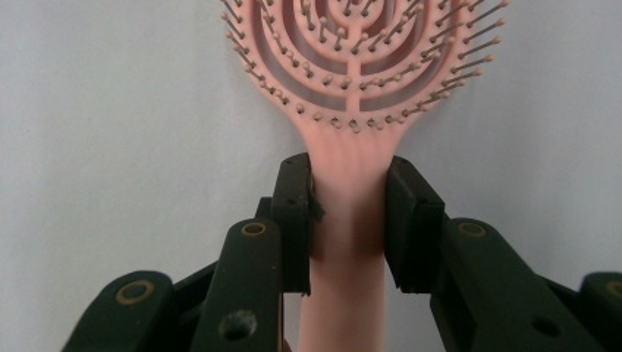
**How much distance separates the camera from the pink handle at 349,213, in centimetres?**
Its depth is about 8.8cm.

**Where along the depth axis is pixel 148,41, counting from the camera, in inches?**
Close to 4.1in.

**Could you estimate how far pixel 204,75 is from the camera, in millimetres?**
Somewhere near 106mm.

